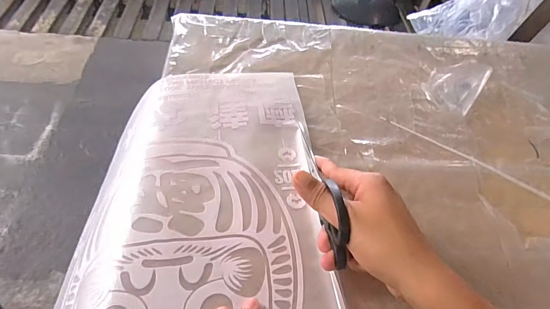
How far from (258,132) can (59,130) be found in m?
1.270

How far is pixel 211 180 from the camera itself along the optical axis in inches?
14.41

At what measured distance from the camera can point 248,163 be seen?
385 mm

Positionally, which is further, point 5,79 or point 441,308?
point 5,79

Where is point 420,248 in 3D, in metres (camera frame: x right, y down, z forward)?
(0.103, 0.066, 0.252)

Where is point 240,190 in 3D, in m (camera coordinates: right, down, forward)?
(-0.035, 0.036, 0.363)

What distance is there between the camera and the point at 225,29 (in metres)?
0.534

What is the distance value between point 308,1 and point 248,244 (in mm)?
2133

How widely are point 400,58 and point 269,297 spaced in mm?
402

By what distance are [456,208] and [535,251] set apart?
3.22 inches

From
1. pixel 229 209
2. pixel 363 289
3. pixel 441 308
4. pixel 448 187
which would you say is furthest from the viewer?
pixel 448 187

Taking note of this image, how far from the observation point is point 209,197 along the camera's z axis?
0.355 metres

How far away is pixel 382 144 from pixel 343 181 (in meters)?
0.124

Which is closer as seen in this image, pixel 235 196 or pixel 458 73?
pixel 235 196

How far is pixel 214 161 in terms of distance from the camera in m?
0.380

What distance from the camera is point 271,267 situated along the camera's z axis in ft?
1.051

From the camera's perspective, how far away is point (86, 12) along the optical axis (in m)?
1.900

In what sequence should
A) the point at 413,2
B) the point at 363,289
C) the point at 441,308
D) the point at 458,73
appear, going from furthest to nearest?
the point at 413,2, the point at 458,73, the point at 363,289, the point at 441,308

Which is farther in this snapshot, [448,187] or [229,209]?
[448,187]

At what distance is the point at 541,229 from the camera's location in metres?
0.372

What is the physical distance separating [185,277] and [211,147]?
0.141 metres

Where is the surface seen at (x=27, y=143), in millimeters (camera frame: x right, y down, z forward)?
(-922, -42, 1330)

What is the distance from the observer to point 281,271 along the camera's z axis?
1.048ft
